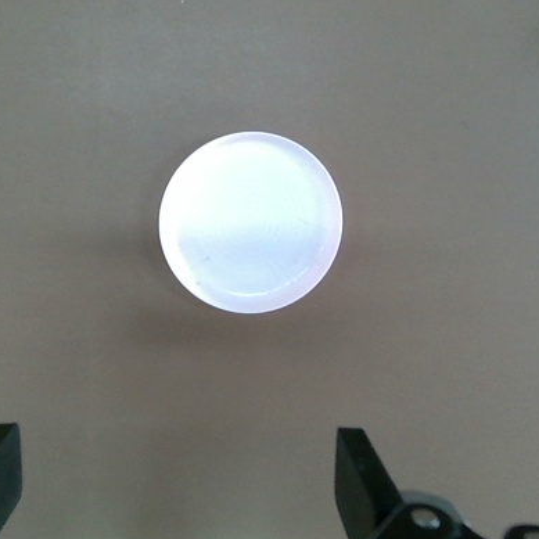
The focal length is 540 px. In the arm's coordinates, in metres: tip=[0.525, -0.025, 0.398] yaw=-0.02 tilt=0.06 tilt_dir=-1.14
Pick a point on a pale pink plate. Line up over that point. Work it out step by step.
Pale pink plate: at (248, 222)
Spot straight below the gripper: (194, 238)
Error right in the image ≈ 0.057 m
Error up in the image ≈ 0.015 m
Image right, in the arm's axes = (cos(yaw), sin(yaw)) = (cos(-0.02), sin(-0.02)) = (1.000, -0.020)
Image up, in the arm's axes = (-sin(yaw), cos(yaw)) = (0.020, 1.000)
Move = error right × image right + error up × image up = 0.057 × (1.000, -0.020) + 0.015 × (0.020, 1.000) = (0.057, 0.014) m
Goal = tip + move = (0.525, -0.025) + (0.057, 0.014) = (0.582, -0.011) m
Length of the move = √(0.057² + 0.014²) = 0.059 m
Lined up to begin with (within 0.02 m)? 0.059 ≥ 0.02, so no
